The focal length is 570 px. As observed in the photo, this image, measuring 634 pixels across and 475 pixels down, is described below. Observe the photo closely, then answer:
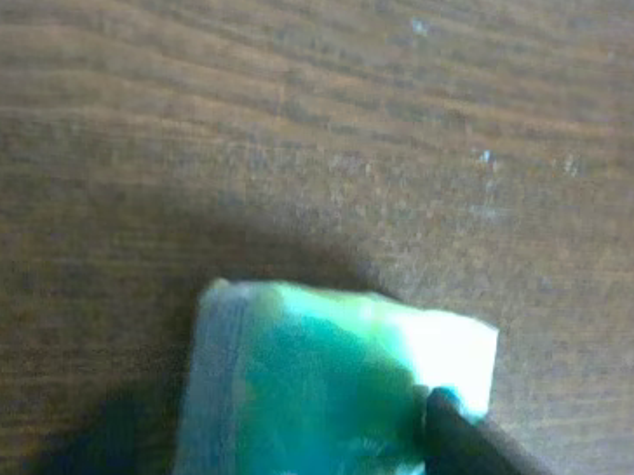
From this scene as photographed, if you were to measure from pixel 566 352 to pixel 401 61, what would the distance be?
0.086 meters

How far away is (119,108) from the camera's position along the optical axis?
0.339 feet

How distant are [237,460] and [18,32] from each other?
0.082 meters

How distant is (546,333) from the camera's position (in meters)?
0.151

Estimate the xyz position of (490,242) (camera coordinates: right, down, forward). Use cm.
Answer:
(4.3, 0.1, 14.5)

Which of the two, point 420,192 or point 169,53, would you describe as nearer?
point 169,53

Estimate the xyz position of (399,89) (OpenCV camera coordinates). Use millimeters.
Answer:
(20, -36, 136)

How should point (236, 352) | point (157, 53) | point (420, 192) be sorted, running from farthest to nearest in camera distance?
point (420, 192) → point (157, 53) → point (236, 352)

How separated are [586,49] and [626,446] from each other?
112 mm

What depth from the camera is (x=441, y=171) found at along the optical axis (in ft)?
0.458

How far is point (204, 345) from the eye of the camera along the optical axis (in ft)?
0.326

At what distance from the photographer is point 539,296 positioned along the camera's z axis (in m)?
0.151

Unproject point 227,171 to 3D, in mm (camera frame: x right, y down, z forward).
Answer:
(-18, -13, 113)

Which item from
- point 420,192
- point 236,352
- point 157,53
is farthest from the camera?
point 420,192

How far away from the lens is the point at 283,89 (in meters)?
0.121

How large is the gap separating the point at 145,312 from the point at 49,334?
0.055 ft

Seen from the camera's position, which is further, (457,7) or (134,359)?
(457,7)

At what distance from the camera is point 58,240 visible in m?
0.096

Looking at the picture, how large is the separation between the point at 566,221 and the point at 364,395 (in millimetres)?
99

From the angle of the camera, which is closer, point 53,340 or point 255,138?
point 53,340

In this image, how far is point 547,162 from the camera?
0.518 ft

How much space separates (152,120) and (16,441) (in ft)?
0.200

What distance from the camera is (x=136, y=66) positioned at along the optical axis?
105mm
